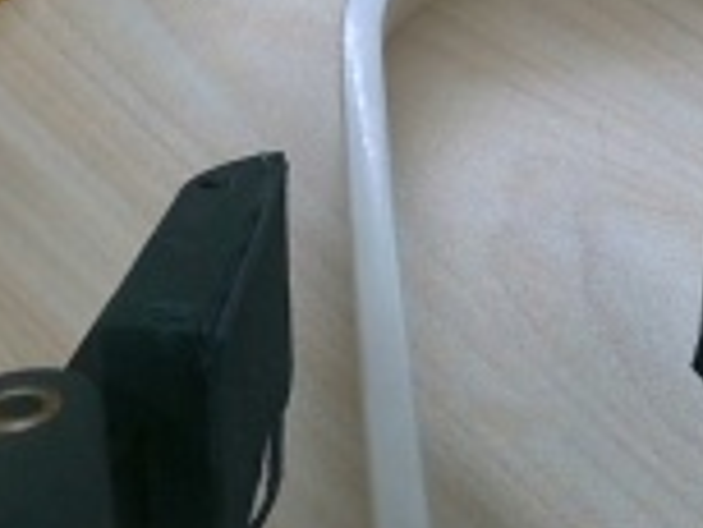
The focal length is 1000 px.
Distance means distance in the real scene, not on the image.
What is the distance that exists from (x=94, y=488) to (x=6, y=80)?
0.129 meters

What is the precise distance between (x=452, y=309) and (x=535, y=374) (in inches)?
0.63

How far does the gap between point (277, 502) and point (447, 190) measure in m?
0.056

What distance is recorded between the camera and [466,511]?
144mm

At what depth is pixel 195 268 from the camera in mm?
81

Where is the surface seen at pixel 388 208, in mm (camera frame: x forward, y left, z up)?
(134, -5, 8)

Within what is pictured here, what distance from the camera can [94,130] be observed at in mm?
169

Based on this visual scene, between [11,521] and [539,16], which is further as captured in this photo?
[539,16]

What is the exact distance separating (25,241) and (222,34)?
49 mm

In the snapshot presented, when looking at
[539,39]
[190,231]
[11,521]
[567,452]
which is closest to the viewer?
[11,521]

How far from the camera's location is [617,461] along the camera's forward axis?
5.73 inches

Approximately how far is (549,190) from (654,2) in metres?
0.046

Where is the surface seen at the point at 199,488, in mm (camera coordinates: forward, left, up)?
(74, 11, -16)

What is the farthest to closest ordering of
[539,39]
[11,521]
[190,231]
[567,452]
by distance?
[539,39] → [567,452] → [190,231] → [11,521]

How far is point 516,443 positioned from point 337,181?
51 mm

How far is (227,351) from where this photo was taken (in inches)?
2.94

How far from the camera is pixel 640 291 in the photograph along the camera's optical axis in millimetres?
156

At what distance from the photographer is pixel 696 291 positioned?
155 millimetres

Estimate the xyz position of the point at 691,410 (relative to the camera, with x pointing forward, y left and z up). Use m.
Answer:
(0.148, -0.051, -0.022)

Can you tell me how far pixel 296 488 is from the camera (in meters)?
0.145

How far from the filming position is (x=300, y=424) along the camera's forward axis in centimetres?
14.9

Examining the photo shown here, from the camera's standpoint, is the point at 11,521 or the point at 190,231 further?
the point at 190,231
